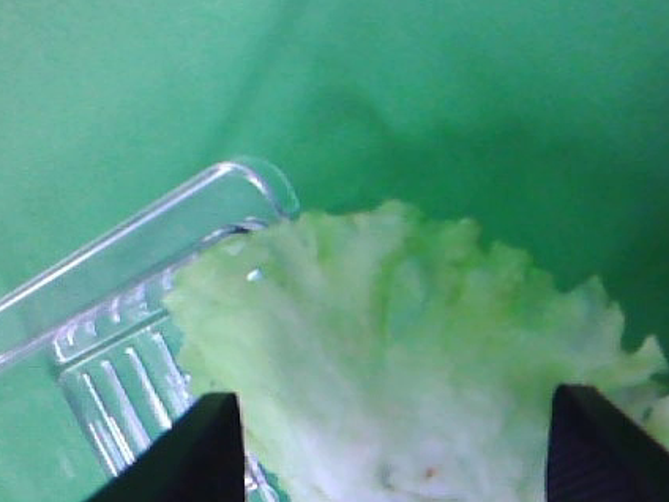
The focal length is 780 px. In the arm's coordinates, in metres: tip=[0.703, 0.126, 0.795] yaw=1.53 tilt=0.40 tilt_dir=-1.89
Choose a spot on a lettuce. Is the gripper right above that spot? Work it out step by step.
Lettuce: at (426, 419)
Going straight down, the gripper lands at: (412, 417)
Offset right in the picture ≈ 0.002 m
Offset up in the picture ≈ 0.000 m
Picture right, in the arm's axes = (cos(yaw), sin(yaw)) = (cos(1.53), sin(1.53)) = (0.041, 0.999)
Picture up, in the arm's axes = (-sin(yaw), cos(yaw)) = (-0.999, 0.041)
Move = offset right × picture right + offset up × picture up = 0.002 × (0.041, 0.999) + 0.000 × (-0.999, 0.041) = (0.000, 0.002) m
Target = tip + move = (0.703, 0.126) + (0.000, 0.002) = (0.703, 0.128) m
Length of the move = √(0.000² + 0.002²) = 0.002 m
Lined up (within 0.02 m)? 0.002 < 0.02, so yes
